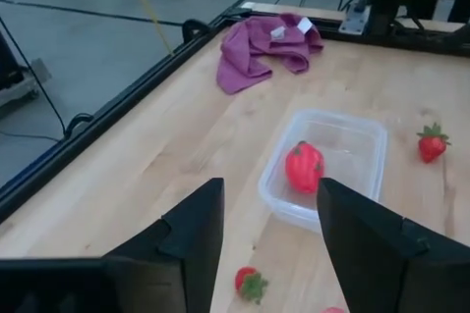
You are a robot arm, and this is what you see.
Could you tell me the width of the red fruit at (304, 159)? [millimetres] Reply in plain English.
Around 45 mm, I'd say.
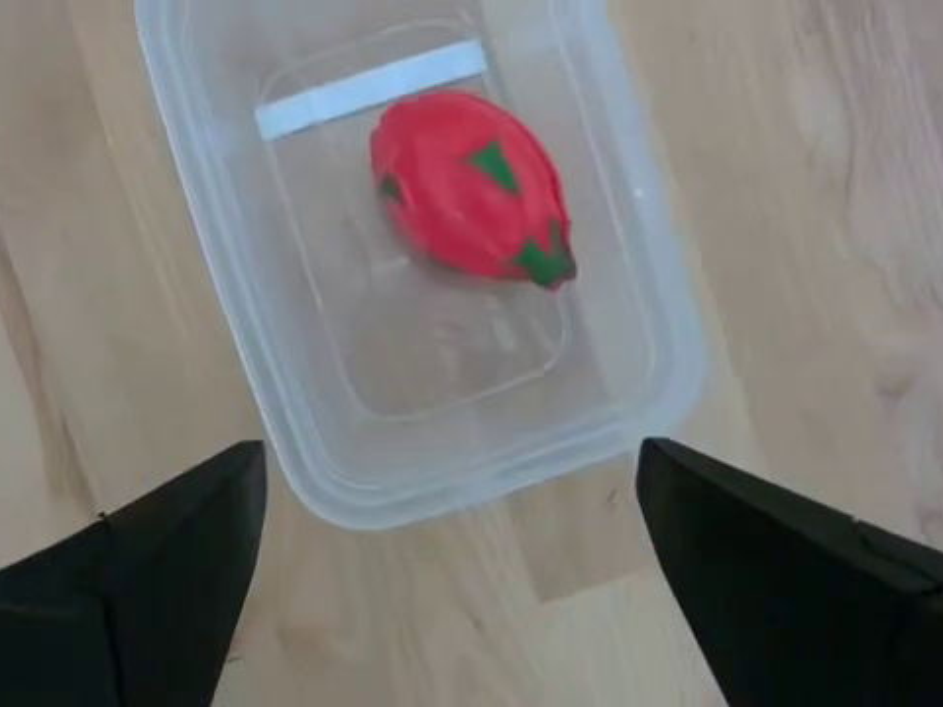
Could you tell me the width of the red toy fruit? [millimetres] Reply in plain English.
Around 49 mm, I'd say.
